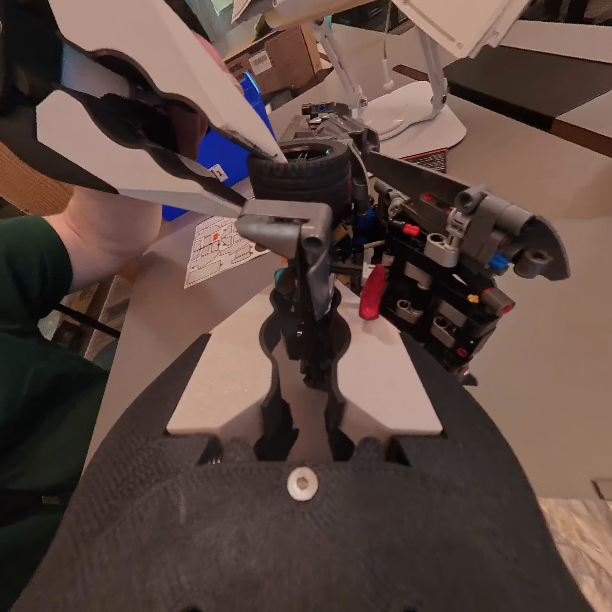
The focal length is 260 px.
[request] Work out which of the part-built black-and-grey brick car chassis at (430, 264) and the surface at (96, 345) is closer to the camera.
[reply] The part-built black-and-grey brick car chassis at (430, 264) sits closer.
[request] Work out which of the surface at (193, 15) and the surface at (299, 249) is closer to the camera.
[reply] The surface at (299, 249) sits closer.
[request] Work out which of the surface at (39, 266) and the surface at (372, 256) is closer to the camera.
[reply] The surface at (372, 256) sits closer.
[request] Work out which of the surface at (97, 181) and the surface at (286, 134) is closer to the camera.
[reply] The surface at (97, 181) sits closer.
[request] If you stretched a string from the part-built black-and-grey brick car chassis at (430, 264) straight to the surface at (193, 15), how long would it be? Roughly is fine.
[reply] approx 10in
